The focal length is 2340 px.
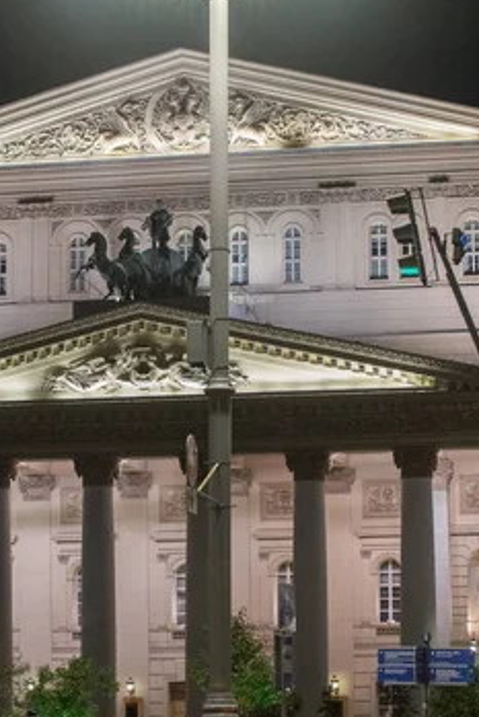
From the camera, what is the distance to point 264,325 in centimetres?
7436

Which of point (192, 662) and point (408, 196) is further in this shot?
point (192, 662)

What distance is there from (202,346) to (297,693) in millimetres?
40612

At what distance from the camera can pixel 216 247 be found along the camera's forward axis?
3477cm

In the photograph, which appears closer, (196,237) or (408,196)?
(408,196)

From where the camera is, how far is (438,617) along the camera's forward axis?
261ft

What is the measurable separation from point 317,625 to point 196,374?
358 inches

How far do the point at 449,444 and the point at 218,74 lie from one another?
40359 mm

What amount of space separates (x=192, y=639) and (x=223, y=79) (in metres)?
40.7

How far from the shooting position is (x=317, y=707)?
7370 centimetres

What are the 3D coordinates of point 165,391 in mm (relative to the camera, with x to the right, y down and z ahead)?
(-2406, 1069, 76043)

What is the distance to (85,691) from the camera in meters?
71.5

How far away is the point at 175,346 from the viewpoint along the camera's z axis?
75978mm

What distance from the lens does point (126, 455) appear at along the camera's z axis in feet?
252

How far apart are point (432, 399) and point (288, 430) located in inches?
192

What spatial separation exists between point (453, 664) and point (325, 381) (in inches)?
1214

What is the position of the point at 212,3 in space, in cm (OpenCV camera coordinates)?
(-39, -518, 3427)

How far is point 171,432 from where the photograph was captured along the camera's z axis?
249 ft

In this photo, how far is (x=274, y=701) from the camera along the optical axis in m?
70.5

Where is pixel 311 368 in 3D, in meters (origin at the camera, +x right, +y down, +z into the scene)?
(2.30, 0.33, 74.90)

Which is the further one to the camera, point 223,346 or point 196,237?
point 196,237
